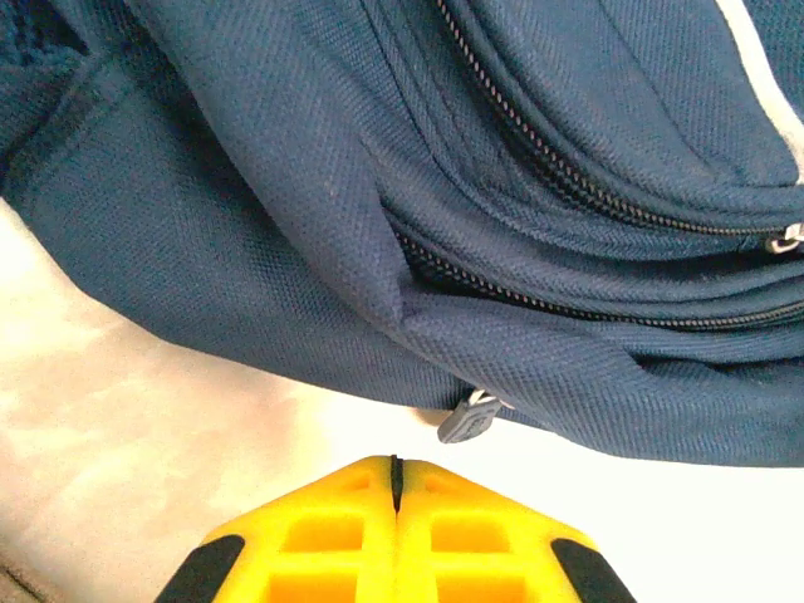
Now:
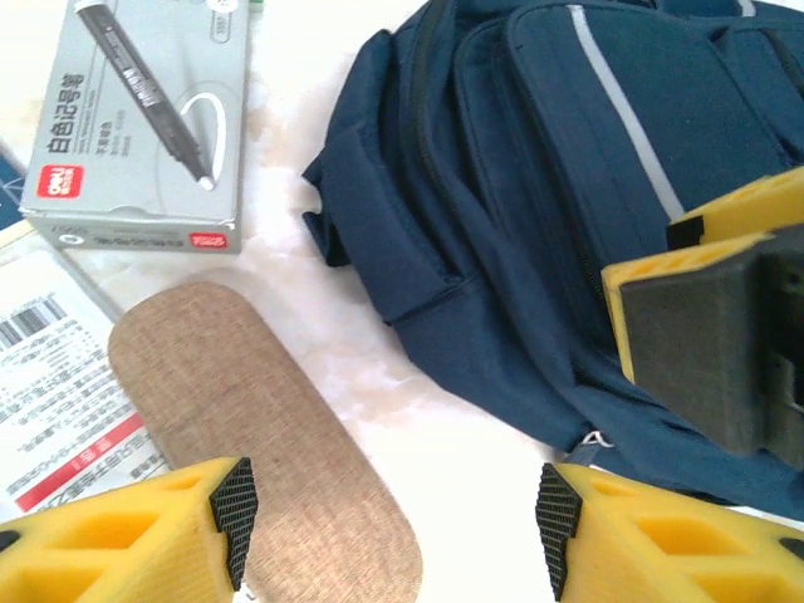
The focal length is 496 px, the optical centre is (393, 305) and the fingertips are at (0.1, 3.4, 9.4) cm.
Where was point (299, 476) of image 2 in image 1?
out of view
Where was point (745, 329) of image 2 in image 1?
out of view
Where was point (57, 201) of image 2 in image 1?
out of view
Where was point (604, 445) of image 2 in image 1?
[504, 405]
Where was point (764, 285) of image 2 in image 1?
out of view
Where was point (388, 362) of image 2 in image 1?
[66, 295]
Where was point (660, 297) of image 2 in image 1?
out of view
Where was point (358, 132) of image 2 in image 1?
out of view
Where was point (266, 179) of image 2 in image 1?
out of view
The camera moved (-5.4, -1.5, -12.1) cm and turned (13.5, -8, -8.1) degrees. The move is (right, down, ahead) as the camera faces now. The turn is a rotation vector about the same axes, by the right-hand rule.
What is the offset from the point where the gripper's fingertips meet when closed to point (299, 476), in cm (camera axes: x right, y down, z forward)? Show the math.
In image 1: out of view, so can't triangulate
Estimated depth ≈ 18.2 cm
Right of the camera = (x − centre x) × depth / focal length = (299 − 393) × 18.2 / 496 = -3.4 cm
Down from the camera = (y − centre y) × depth / focal length = (476 − 305) × 18.2 / 496 = 6.3 cm
From the fingertips = (right, down, depth) − fingertips = (-3.4, 6.3, 18.2) − (0.1, 3.4, 9.4) = (-3.5, 2.9, 8.8) cm
Is that point where the fingertips would close? no
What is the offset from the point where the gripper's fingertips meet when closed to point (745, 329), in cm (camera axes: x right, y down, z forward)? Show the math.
In image 1: out of view, so can't triangulate
Estimated depth ≈ 11.9 cm
Right of the camera ≈ 8.6 cm
Down from the camera ≈ 0.6 cm
From the fingertips = (right, down, depth) − fingertips = (8.6, 0.6, 11.9) − (0.1, 3.4, 9.4) = (8.5, -2.8, 2.5) cm
Is that point where the fingertips would close? no
